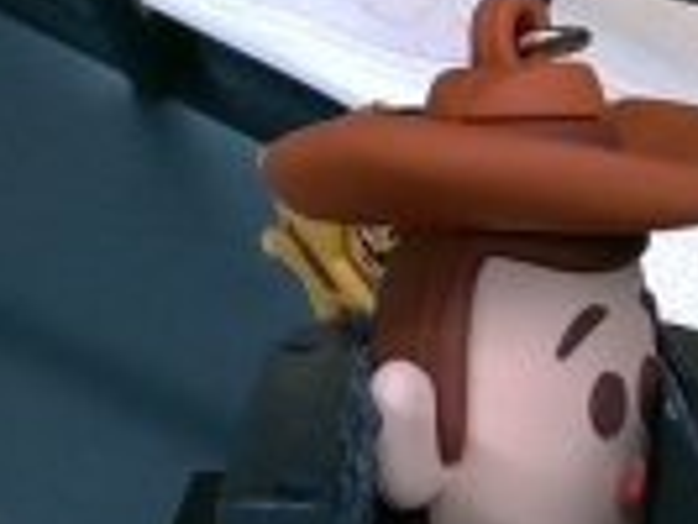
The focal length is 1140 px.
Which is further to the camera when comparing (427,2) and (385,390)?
(427,2)

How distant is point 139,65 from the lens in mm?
310

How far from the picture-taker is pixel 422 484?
9.0 centimetres

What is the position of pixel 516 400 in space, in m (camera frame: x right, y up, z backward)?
(0.013, -0.011, -0.088)

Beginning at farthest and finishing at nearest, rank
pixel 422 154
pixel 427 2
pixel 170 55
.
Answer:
pixel 427 2
pixel 170 55
pixel 422 154

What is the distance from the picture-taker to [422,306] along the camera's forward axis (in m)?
0.091

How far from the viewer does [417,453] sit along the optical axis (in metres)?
0.089

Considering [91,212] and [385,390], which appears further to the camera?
[91,212]

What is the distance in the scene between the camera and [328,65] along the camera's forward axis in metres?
0.334

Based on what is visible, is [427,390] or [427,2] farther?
[427,2]

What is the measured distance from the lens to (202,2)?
1.113ft

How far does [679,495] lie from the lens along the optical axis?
0.285 ft

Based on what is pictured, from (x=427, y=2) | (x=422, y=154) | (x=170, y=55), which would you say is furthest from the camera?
(x=427, y=2)

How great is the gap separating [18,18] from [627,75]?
0.174 metres

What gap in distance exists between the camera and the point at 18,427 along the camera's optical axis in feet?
1.014

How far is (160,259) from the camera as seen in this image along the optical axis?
31.9 centimetres

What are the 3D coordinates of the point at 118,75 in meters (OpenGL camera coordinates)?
(-0.064, 0.052, -0.331)

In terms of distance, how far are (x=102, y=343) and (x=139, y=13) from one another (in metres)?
0.088

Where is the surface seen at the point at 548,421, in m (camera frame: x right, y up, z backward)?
(0.016, -0.013, -0.088)

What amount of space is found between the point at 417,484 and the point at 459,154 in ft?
0.086

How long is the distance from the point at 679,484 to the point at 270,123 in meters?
0.246

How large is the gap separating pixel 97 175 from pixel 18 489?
3.49 inches
